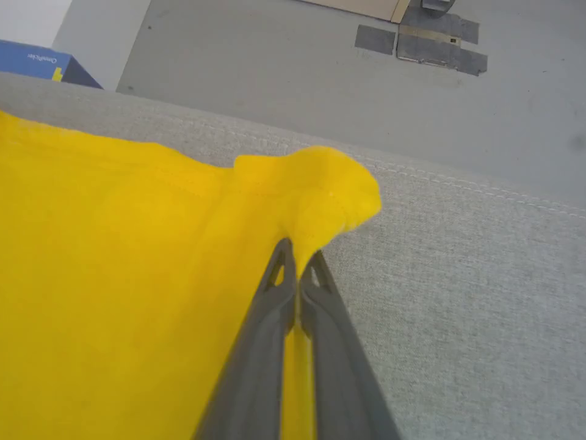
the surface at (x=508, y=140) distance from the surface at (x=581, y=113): 18.7 centimeters
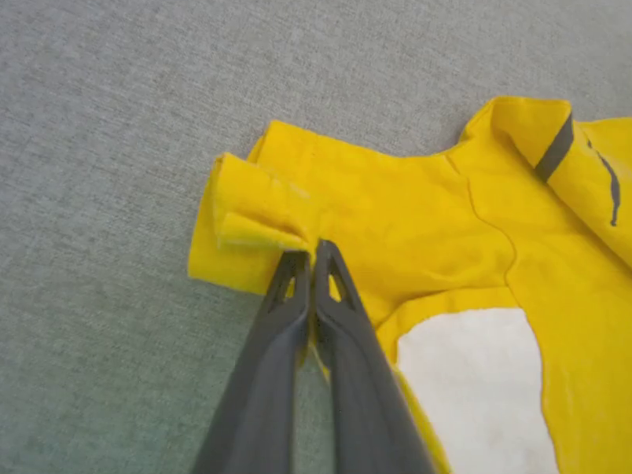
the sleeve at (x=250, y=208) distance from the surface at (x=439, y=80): 12.3 centimeters
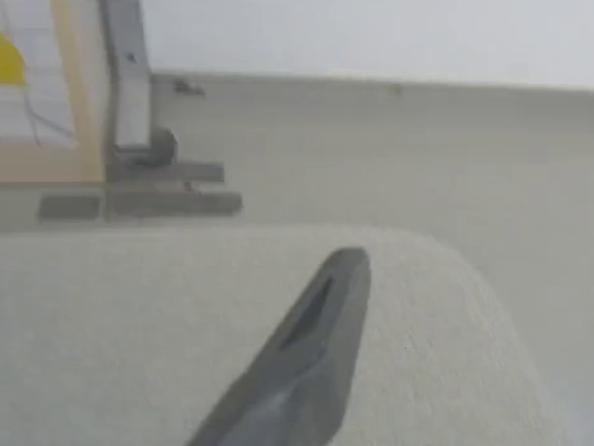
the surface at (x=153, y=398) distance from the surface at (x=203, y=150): 81.0 centimeters
